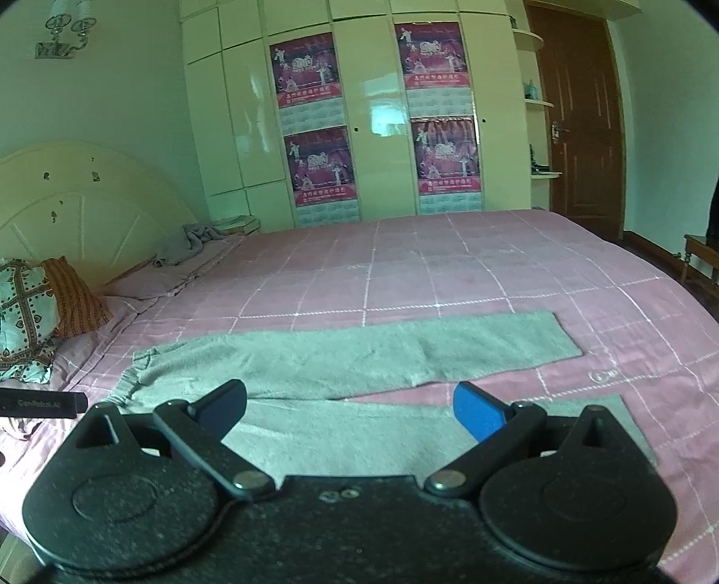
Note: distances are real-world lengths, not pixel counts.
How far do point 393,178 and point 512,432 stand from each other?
2011mm

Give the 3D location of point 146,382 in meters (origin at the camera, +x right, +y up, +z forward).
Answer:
(-0.412, -0.159, 0.571)

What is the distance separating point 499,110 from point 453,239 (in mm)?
1215

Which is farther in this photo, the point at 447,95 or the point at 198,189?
the point at 198,189

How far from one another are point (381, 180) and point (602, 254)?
1.414 meters

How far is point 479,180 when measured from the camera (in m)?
1.858

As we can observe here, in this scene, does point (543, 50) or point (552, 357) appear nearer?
point (552, 357)

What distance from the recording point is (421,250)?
3.362 feet

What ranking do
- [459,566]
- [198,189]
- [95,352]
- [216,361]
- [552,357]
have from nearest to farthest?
[459,566], [552,357], [216,361], [95,352], [198,189]

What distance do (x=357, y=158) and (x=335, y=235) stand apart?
79.2cm

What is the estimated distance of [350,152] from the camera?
6.120 feet

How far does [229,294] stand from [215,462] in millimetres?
928

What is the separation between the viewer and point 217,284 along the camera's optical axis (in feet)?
3.382

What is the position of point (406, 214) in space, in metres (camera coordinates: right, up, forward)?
(0.337, 0.548, 2.003)

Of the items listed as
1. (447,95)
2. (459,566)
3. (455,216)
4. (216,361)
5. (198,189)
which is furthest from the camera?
(198,189)

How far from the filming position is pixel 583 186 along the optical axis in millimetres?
2171

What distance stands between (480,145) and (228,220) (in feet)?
5.450

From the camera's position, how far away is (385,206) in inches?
78.53

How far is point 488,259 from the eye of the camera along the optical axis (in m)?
0.874

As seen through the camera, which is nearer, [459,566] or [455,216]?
[459,566]

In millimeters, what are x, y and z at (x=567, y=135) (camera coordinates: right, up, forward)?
(1714, 1334, 2001)

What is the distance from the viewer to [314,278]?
0.931 metres

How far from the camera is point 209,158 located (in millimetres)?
1932
